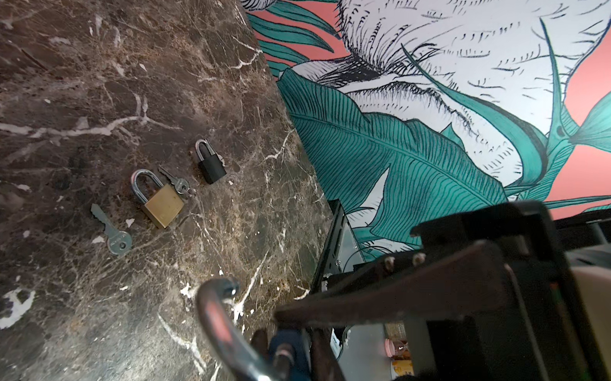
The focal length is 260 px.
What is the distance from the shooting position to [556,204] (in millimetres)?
641

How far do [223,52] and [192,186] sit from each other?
257 mm

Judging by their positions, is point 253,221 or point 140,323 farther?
point 253,221

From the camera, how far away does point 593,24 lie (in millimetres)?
508

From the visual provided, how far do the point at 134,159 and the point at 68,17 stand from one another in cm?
12.6

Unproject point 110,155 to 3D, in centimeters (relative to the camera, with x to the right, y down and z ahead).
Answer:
(-17.0, -2.9, 21.5)

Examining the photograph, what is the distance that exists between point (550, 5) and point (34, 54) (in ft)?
2.499

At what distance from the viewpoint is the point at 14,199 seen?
0.500 feet

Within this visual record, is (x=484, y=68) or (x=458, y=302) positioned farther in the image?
(x=484, y=68)

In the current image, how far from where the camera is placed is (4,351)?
5.17 inches

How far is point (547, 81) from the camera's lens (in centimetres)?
55.4

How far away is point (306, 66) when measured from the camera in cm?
65.4

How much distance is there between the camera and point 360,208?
765mm

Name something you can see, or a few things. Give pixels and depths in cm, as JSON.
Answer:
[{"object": "brass padlock", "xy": [160, 202], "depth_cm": 23.5}, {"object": "small black padlock", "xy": [210, 163], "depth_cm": 31.0}]

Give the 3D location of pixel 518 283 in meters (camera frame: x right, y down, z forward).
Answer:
(0.068, 0.028, 0.089)

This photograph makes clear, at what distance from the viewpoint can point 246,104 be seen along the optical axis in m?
0.453

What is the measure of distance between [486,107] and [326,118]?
0.352m

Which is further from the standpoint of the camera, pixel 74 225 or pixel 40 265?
pixel 74 225
